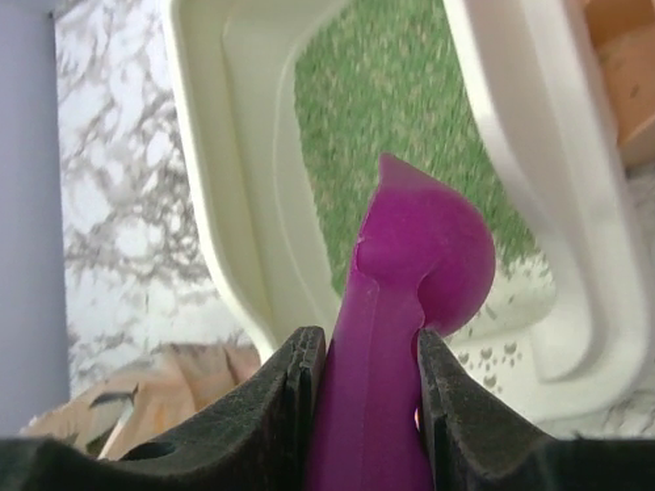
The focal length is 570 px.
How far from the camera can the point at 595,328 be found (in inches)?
10.28

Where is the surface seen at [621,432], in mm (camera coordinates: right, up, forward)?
(187, -119, 339)

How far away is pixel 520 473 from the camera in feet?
0.124

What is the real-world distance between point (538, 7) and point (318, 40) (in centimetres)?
25.4

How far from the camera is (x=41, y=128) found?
941 mm

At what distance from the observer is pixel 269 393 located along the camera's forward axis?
0.098m

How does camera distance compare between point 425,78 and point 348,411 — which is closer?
point 348,411

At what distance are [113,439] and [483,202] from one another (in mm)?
305

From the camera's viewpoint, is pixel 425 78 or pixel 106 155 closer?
pixel 425 78

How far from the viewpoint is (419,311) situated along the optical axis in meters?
0.150

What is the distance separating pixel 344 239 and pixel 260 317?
0.375 ft

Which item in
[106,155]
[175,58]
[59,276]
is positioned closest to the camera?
[175,58]

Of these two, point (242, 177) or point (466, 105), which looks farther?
point (242, 177)

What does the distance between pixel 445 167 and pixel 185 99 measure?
195 mm

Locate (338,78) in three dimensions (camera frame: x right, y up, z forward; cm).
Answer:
(1.0, 14.3, 49.5)

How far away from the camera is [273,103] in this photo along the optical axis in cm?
53.2

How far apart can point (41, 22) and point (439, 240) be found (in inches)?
38.84

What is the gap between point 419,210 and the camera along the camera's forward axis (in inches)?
7.06

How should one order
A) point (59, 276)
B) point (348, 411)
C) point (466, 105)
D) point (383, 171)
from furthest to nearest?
point (59, 276)
point (466, 105)
point (383, 171)
point (348, 411)

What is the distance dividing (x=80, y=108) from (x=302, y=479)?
86.1 centimetres

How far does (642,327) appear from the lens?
0.258 metres

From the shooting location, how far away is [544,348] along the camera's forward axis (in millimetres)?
280

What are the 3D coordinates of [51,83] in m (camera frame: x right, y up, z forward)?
(-0.432, 0.256, 0.961)
